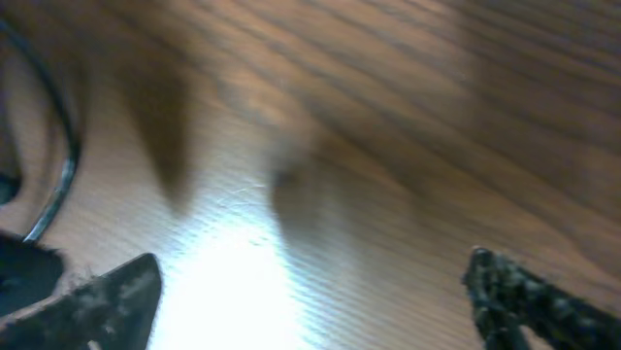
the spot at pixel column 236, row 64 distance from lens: 15.4 cm
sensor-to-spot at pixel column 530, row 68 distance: 13.9 cm
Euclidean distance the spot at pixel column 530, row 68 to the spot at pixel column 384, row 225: 9.6 cm
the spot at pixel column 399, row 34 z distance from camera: 14.6 cm
